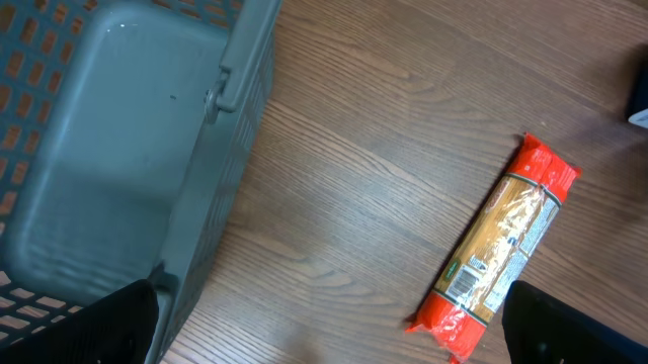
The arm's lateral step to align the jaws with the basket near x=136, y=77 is 240 millimetres left.
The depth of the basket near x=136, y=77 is 413 millimetres.
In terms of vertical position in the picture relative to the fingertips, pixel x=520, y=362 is further down.
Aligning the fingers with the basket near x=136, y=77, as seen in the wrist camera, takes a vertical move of 11 millimetres up.
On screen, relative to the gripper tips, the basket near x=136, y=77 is higher.
